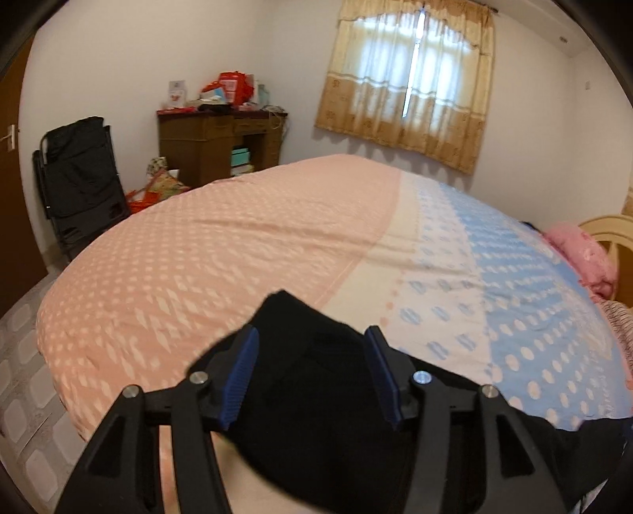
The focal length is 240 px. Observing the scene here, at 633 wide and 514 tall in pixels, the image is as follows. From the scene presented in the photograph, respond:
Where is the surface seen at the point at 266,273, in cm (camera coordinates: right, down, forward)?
(-5.1, 0.5, 28.3)

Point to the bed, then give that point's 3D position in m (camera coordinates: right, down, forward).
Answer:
(237, 245), at (-0.096, -0.033, 0.316)

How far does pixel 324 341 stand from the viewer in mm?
189

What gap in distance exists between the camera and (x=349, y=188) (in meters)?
0.678

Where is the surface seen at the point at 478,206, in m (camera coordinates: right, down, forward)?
(0.888, -0.334, 1.020)

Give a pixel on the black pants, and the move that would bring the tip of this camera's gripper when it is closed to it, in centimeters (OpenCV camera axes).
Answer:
[317, 414], offset (0.6, 6.7, 1.7)

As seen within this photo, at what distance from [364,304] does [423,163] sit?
2193mm

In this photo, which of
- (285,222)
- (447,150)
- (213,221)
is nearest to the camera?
(213,221)

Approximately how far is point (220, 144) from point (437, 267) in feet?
5.709

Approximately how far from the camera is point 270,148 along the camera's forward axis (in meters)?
2.152

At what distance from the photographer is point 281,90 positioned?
6.700ft

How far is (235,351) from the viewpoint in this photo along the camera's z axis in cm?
9.2

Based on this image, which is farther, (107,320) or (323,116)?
(323,116)

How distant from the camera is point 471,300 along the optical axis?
328mm

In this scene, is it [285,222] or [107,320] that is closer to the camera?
[107,320]

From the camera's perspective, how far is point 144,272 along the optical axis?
0.770 feet

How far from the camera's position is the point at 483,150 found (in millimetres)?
1602

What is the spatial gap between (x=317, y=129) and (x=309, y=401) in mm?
2508

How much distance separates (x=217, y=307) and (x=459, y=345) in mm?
283
